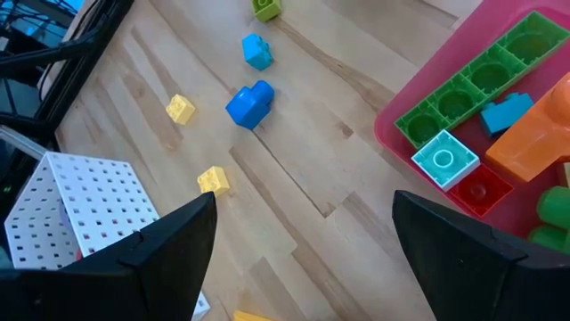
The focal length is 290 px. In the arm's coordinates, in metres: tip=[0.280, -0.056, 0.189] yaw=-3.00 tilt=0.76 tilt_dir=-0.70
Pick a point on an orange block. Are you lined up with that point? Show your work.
Orange block: at (535, 134)
Going straight down, the gripper lands at: (405, 211)
Error right in the picture: about 0.091 m
Error up in the picture: about 0.048 m
Picture right, in the arm's axes = (cos(yaw), sin(yaw)) = (cos(-3.00), sin(-3.00)) = (-0.990, -0.141)
Picture up, in the arm's axes = (-sin(yaw), cos(yaw)) = (0.141, -0.990)
Move = error right * picture right + error up * picture up = 0.091 * (-0.990, -0.141) + 0.048 * (0.141, -0.990) = (-0.083, -0.060) m
New position = tip + move = (0.280, -0.056) + (-0.083, -0.060) = (0.197, -0.116) m
Distance to move = sqrt((-0.083)^2 + (-0.060)^2) = 0.102 m
Lined up (within 0.02 m)? 0.102 >= 0.02, so no
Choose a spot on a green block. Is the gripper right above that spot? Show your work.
Green block: at (472, 76)
Going straight down, the gripper lands at: (405, 211)
Error right in the picture: about 0.063 m
Error up in the picture: about 0.109 m
Picture right, in the arm's axes = (cos(yaw), sin(yaw)) = (cos(-3.00), sin(-3.00)) = (-0.990, -0.141)
Picture up, in the arm's axes = (-sin(yaw), cos(yaw)) = (0.141, -0.990)
Move = error right * picture right + error up * picture up = 0.063 * (-0.990, -0.141) + 0.109 * (0.141, -0.990) = (-0.047, -0.117) m
New position = tip + move = (0.280, -0.056) + (-0.047, -0.117) = (0.233, -0.173) m
Distance to move = sqrt((-0.047)^2 + (-0.117)^2) = 0.126 m
Lined up (within 0.02 m)? 0.126 >= 0.02, so no
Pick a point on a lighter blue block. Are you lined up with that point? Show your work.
Lighter blue block: at (257, 51)
Going straight down, the gripper lands at: (405, 211)
Error right in the picture: about -0.148 m
Error up in the picture: about 0.189 m
Picture right, in the arm's axes = (cos(yaw), sin(yaw)) = (cos(-3.00), sin(-3.00)) = (-0.990, -0.141)
Picture up, in the arm's axes = (-sin(yaw), cos(yaw)) = (0.141, -0.990)
Move = error right * picture right + error up * picture up = -0.148 * (-0.990, -0.141) + 0.189 * (0.141, -0.990) = (0.173, -0.166) m
New position = tip + move = (0.280, -0.056) + (0.173, -0.166) = (0.453, -0.222) m
Distance to move = sqrt(0.173^2 + (-0.166)^2) = 0.240 m
Lined up (within 0.02 m)? 0.240 >= 0.02, so no
